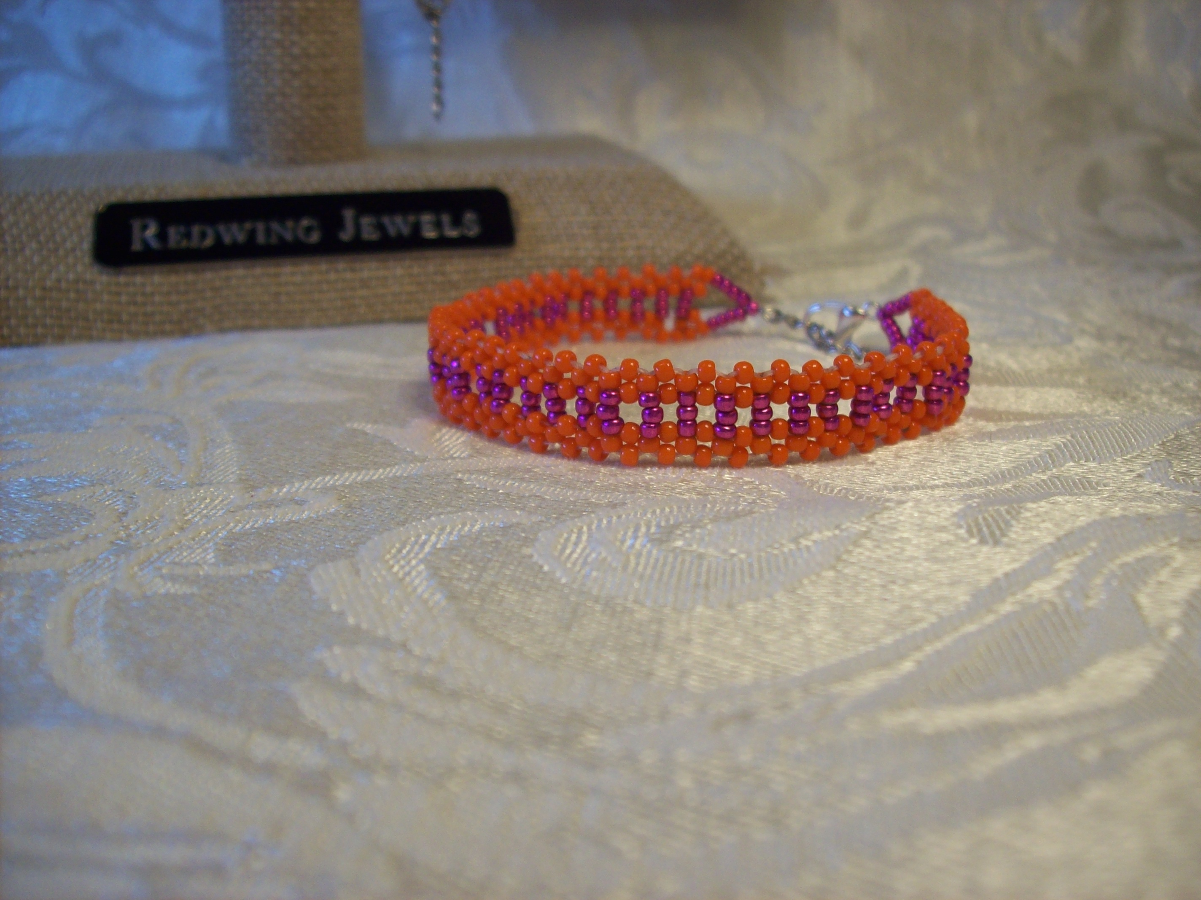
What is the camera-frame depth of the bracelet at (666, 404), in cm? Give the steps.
Edges: (430, 364), (970, 364)
Actual span across the view ≈ 6.4 cm
Apparent span = 970 - 430 = 540 px
Focal length ≈ 1250 px
Depth = focal length · actual span / apparent span = 1250 · 6.4 / 540 = 14.8 cm
